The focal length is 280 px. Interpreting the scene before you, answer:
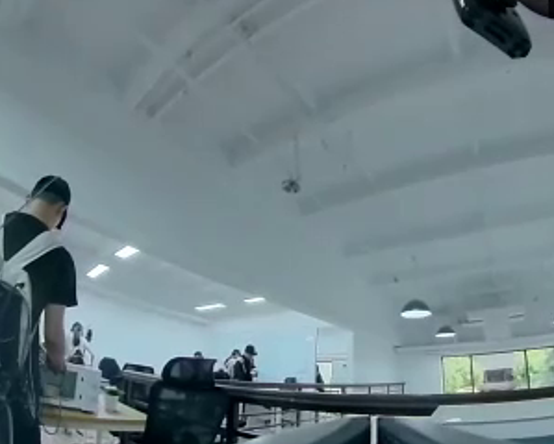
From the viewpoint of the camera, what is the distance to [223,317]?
563.7 centimetres

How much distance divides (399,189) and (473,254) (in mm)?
2002

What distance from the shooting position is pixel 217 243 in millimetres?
3574

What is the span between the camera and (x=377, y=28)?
2038mm

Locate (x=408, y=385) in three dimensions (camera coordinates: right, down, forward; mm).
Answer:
(2480, 3271, 4466)

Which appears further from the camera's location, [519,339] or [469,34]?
[519,339]

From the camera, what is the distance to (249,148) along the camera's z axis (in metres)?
3.516

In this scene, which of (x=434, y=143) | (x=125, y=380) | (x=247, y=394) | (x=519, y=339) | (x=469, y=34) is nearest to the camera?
(x=247, y=394)

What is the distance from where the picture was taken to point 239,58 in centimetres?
252.2

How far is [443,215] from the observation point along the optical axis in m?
3.669

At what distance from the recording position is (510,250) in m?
3.595

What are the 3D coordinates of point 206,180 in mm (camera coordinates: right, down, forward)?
(-863, -512, 3581)

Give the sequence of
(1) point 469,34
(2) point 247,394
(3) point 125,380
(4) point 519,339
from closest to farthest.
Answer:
(2) point 247,394 < (1) point 469,34 < (3) point 125,380 < (4) point 519,339

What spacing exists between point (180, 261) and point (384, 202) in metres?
2.780

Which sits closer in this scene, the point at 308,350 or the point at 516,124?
the point at 516,124

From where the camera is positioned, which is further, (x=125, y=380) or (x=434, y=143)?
(x=434, y=143)

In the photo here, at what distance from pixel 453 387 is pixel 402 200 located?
3904 millimetres

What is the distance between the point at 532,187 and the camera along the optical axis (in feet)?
8.935

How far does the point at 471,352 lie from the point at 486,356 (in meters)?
0.337

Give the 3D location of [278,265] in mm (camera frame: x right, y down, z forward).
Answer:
(15, 638, 4163)

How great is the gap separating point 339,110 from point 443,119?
3.631 ft

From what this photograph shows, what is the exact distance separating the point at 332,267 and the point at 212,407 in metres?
3.955

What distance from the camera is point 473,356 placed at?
4191 millimetres
